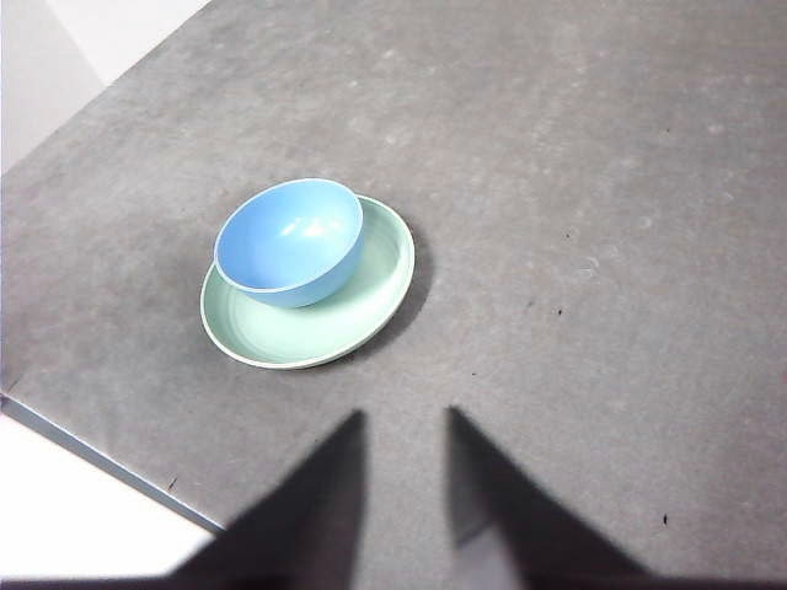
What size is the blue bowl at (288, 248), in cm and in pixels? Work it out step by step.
Physical size ≈ 13.3 cm
Edges: (215, 242), (362, 242)
Apparent size = 362 − 215 = 147 px
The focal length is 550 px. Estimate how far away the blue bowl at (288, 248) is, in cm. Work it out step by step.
Depth = focal length × physical size ÷ apparent size = 550 × 13.3 ÷ 147 = 49.8 cm
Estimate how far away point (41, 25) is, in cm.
133.2
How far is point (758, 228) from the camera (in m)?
0.45
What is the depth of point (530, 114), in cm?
59.8
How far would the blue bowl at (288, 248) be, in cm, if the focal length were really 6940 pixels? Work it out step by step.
Depth = focal length × physical size ÷ apparent size = 6940 × 13.3 ÷ 147 = 627.9 cm
